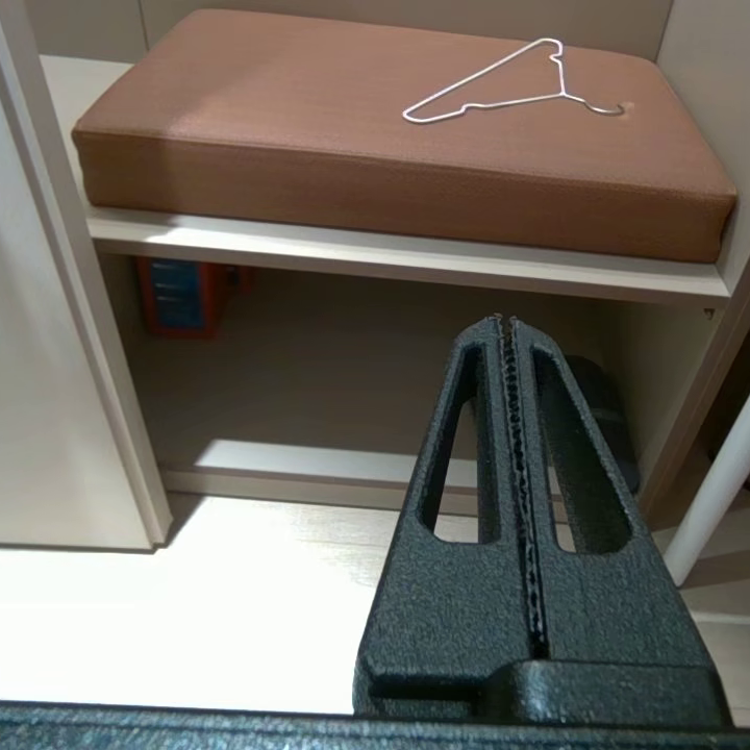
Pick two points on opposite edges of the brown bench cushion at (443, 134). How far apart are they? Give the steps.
Real span ≈ 65.6 cm
Endpoints: (97, 101), (717, 160)
Span in pixels = √((717 − 97)² + (160 − 101)²) = 623 px
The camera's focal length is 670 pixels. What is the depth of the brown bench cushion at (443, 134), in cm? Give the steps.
Distance from the camera = focal length × real span / span in pixels = 670 × 65.6 / 623 = 70.5 cm
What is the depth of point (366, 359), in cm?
109.6
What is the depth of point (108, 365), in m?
0.680
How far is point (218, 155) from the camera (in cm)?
66.8
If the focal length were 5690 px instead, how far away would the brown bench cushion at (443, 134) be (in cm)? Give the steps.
Distance from the camera = focal length × real span / span in pixels = 5690 × 65.6 / 623 = 599.1 cm
